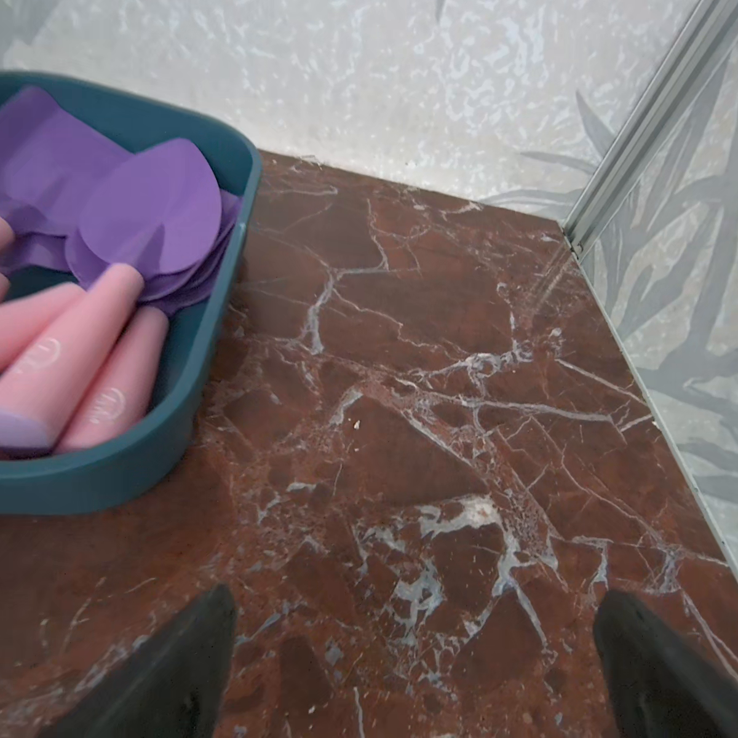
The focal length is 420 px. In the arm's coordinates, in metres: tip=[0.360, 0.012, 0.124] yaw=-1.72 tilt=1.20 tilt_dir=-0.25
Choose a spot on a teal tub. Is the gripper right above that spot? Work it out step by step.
Teal tub: at (27, 486)
Going straight down, the gripper lands at: (345, 679)
Error right in the picture ~ -0.123 m
Error up in the picture ~ 0.040 m
Picture right, in the arm's axes = (cos(yaw), sin(yaw)) = (cos(-1.72), sin(-1.72)) = (-0.149, -0.989)
Picture up, in the arm's axes = (-sin(yaw), cos(yaw)) = (0.989, -0.149)
Move = error right * picture right + error up * picture up = -0.123 * (-0.149, -0.989) + 0.040 * (0.989, -0.149) = (0.058, 0.116) m
Target = tip + move = (0.360, 0.012) + (0.058, 0.116) = (0.418, 0.128) m
Length of the move = sqrt(0.058**2 + 0.116**2) = 0.130 m
Lined up (within 0.02 m)? 0.130 >= 0.02, so no
